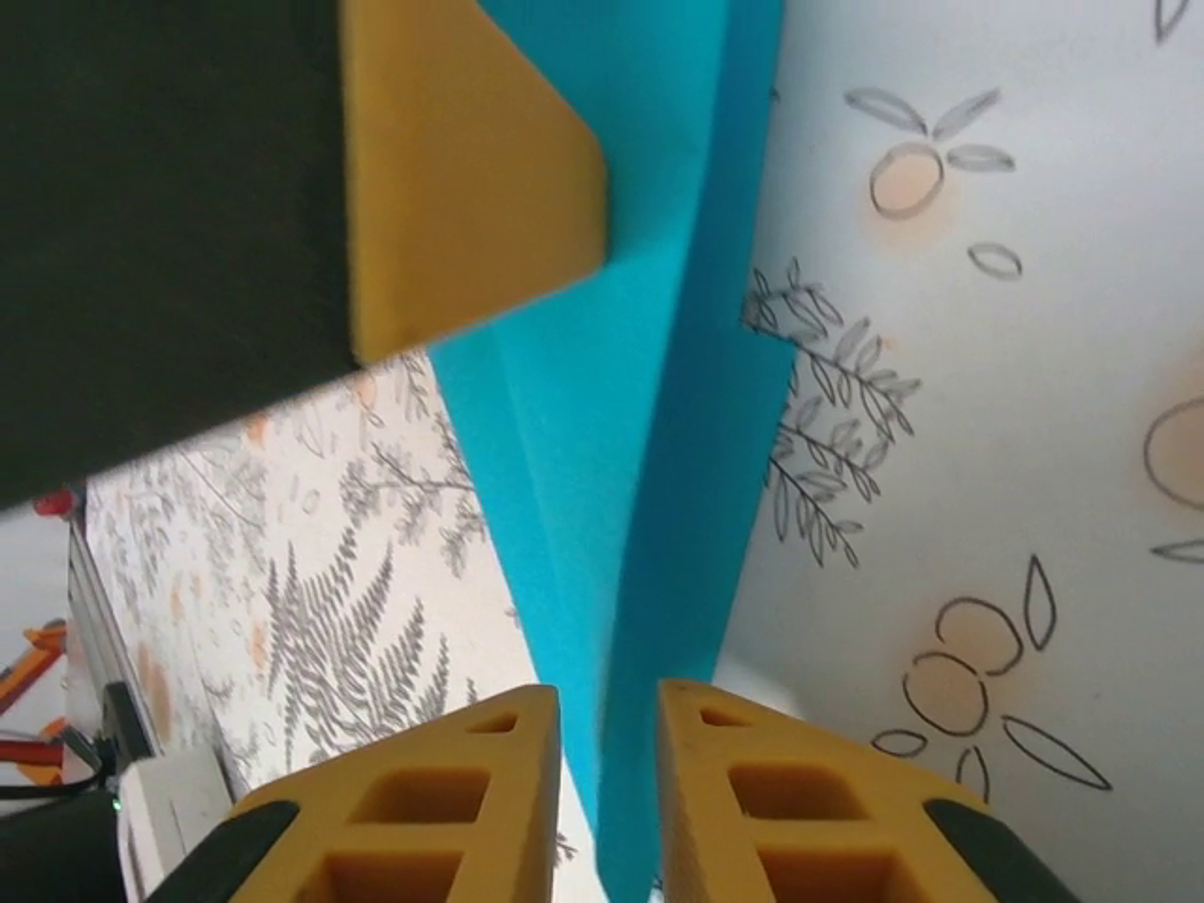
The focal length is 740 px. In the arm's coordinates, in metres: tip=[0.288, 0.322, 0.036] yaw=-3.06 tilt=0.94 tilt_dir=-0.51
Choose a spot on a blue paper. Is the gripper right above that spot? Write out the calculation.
Blue paper: at (616, 405)
Going straight down, the gripper lands at: (710, 687)
Gap right in the picture ≈ -0.011 m
Gap up in the picture ≈ 0.040 m
Picture right, in the arm's axes = (cos(yaw), sin(yaw)) = (cos(-3.06), sin(-3.06)) = (-0.997, -0.082)
Picture up, in the arm's axes = (-sin(yaw), cos(yaw)) = (0.082, -0.997)
Move = gap right × picture right + gap up × picture up = -0.011 × (-0.997, -0.082) + 0.040 × (0.082, -0.997) = (0.014, -0.039) m
New position = tip + move = (0.288, 0.322) + (0.014, -0.039) = (0.302, 0.283) m
Distance to move = √(0.014² + (-0.039)²) = 0.041 m
Lined up (within 0.02 m)? 0.041 ≥ 0.02, so no
